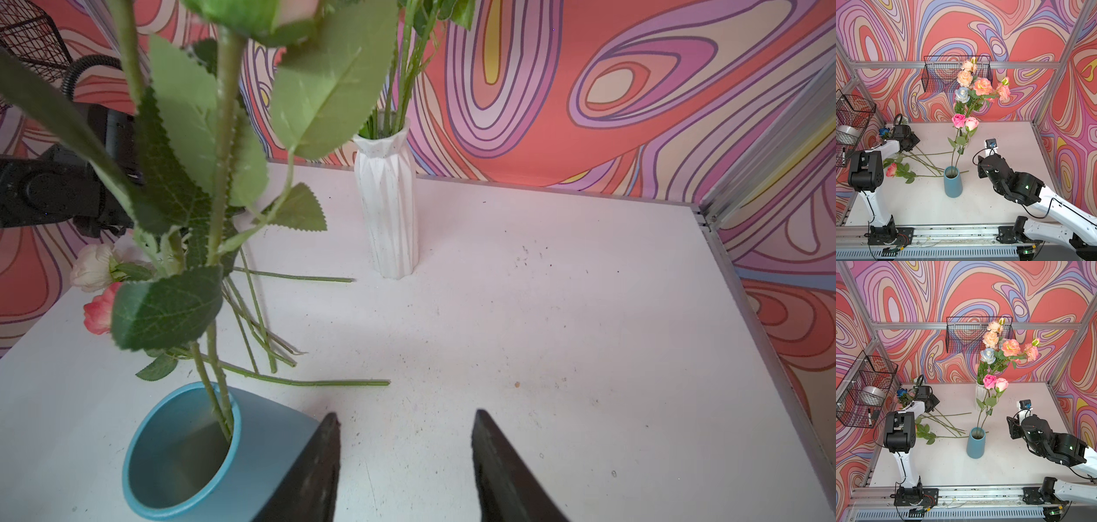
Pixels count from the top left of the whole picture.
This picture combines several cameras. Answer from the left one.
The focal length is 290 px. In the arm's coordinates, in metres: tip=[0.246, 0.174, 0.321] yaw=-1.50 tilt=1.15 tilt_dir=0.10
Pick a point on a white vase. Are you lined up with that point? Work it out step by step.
White vase: pixel (389, 212)
Going straight down, the gripper lands at: (418, 493)
Error right in the image ≈ -0.031 m
Error up in the image ≈ 0.279 m
Image right, in the arm's axes = (cos(yaw), sin(yaw)) = (cos(-1.50), sin(-1.50)) = (0.071, -0.997)
Image up, in the arm's axes = (-sin(yaw), cos(yaw)) = (0.997, 0.071)
Move = error right × image right + error up × image up = -0.031 × (0.071, -0.997) + 0.279 × (0.997, 0.071) = (0.276, 0.051) m
New position = tip + move = (0.246, 0.174) + (0.276, 0.051) = (0.522, 0.225) m
Length of the move = √(0.276² + 0.051²) = 0.281 m
Lined up (within 0.02 m)? 0.281 ≥ 0.02, so no
